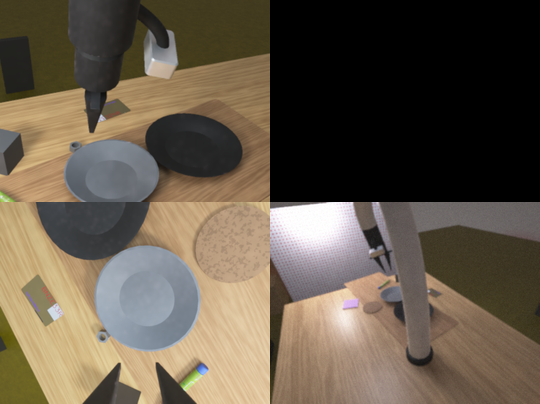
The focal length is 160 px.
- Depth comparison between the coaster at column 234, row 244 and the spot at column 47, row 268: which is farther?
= spot at column 47, row 268
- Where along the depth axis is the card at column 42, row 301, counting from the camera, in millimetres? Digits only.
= 305
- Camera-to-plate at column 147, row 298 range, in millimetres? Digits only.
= 245
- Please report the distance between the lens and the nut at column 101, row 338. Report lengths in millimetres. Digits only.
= 280
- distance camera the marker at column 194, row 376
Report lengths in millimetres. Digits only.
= 241
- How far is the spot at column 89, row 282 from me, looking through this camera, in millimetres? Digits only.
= 269
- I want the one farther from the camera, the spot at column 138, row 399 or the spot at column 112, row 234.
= spot at column 138, row 399
